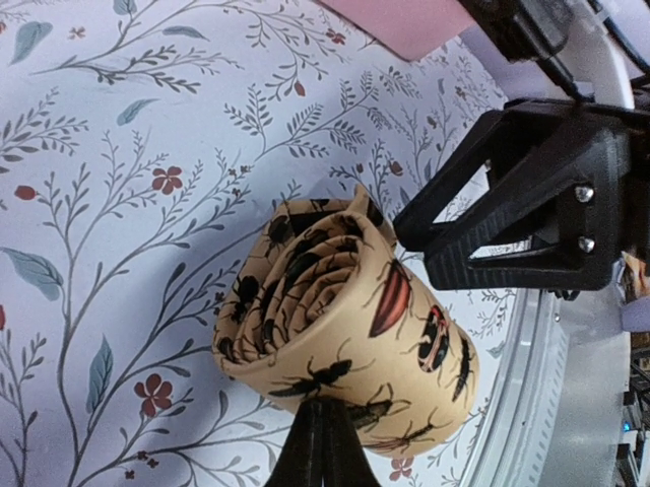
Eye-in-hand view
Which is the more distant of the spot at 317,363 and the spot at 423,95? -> spot at 423,95
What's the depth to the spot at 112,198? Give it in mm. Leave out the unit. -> 122
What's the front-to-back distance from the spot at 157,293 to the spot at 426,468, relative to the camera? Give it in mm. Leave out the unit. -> 41
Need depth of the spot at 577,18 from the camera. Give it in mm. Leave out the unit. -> 87
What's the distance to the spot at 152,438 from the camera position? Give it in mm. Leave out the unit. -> 103
